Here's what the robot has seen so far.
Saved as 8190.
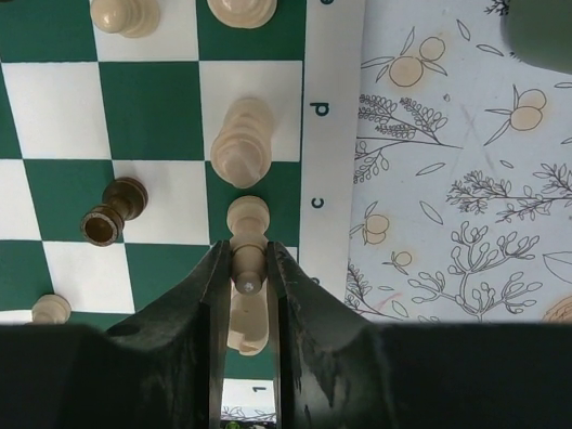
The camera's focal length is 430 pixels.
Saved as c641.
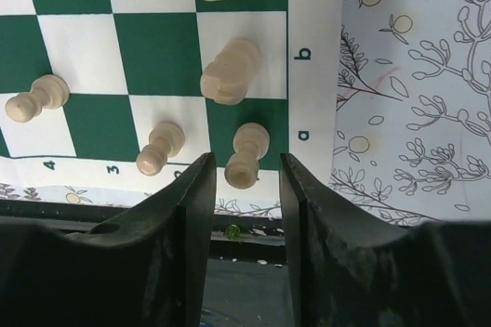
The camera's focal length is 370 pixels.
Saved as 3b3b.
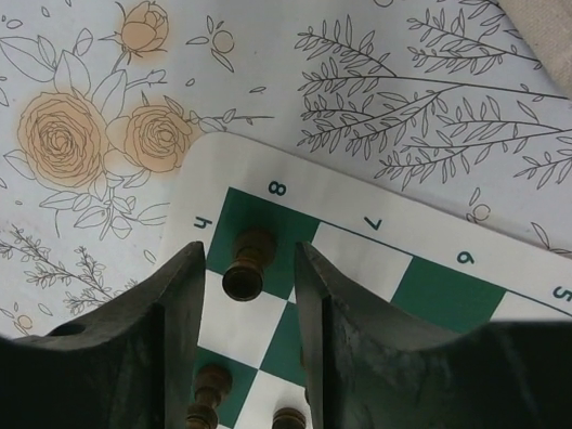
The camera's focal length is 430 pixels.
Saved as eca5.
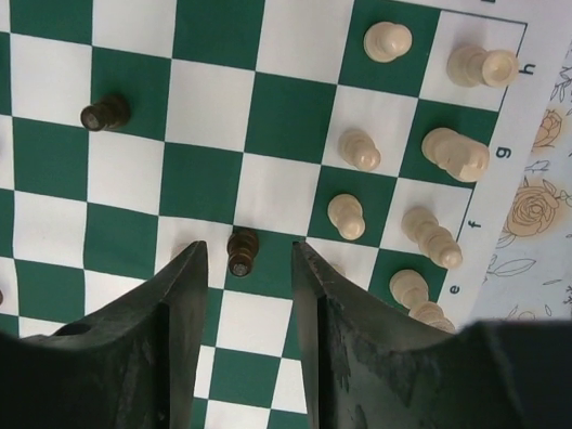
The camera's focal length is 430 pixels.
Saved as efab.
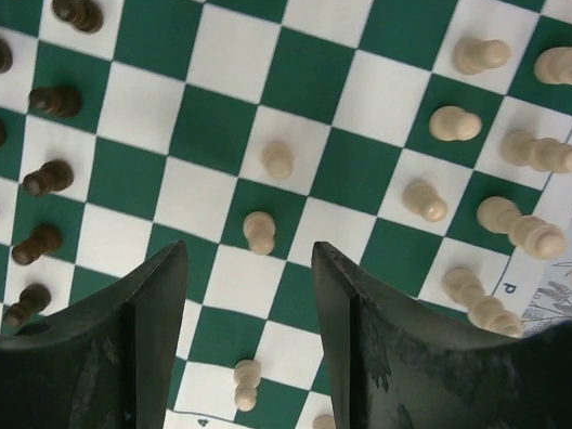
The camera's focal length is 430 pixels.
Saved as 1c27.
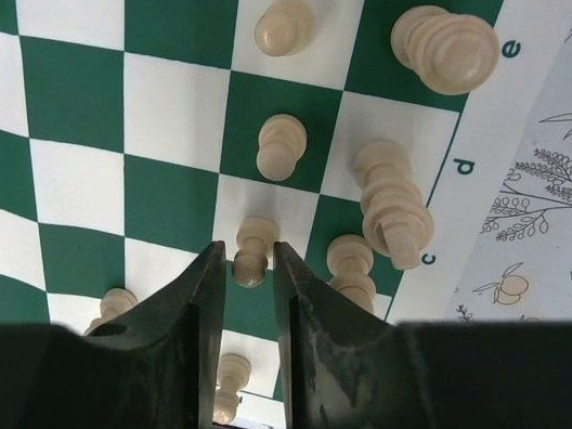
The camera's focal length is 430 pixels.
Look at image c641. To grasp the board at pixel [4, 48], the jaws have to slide left.
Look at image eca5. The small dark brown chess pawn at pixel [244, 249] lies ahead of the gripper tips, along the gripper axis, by 1 in.
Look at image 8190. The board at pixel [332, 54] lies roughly 3 in from the fingertips.
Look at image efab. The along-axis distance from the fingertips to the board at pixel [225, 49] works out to 4 in.
